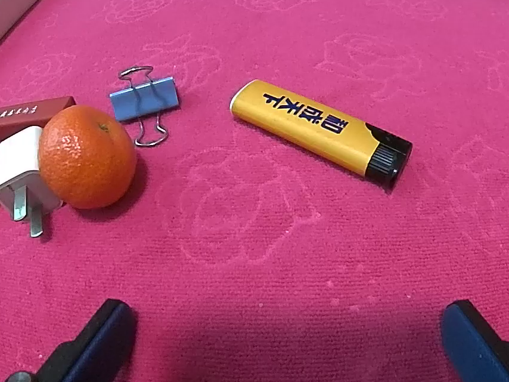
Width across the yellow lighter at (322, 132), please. 0.021 metres
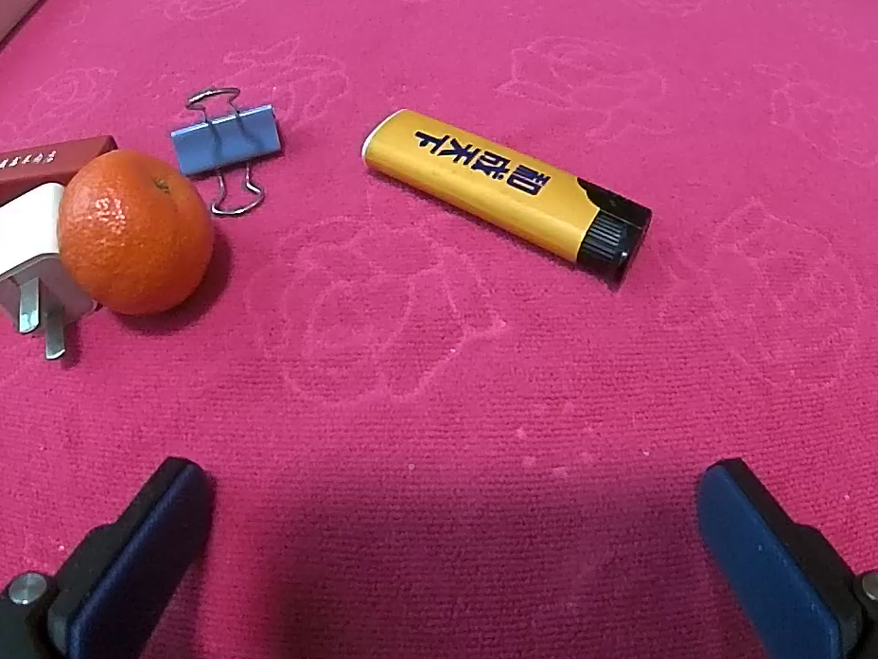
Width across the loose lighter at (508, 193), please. 0.021 metres
